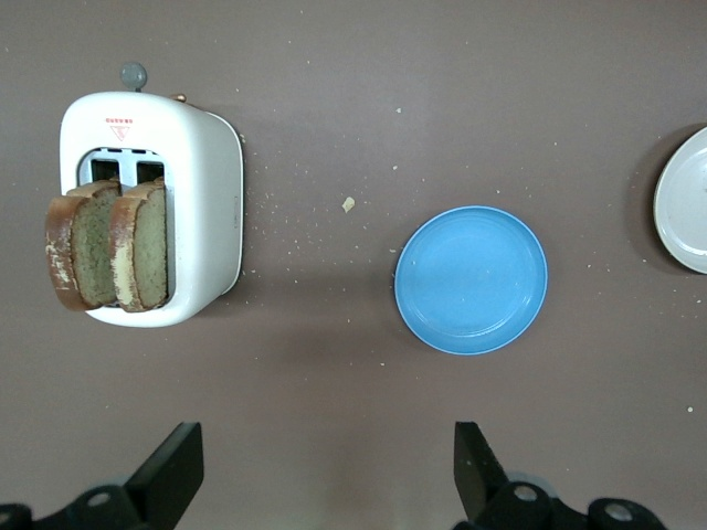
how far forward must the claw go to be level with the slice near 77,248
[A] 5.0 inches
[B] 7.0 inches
B
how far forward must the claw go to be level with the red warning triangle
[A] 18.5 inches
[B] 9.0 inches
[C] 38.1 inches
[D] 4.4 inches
B
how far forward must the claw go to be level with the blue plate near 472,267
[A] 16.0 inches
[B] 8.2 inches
A
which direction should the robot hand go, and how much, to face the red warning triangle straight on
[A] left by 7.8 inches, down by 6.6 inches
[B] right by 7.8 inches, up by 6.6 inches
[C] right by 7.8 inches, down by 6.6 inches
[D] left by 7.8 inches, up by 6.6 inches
D
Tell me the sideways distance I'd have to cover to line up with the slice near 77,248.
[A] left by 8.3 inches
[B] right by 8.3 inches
A
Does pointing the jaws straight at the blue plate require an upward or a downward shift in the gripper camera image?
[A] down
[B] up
B
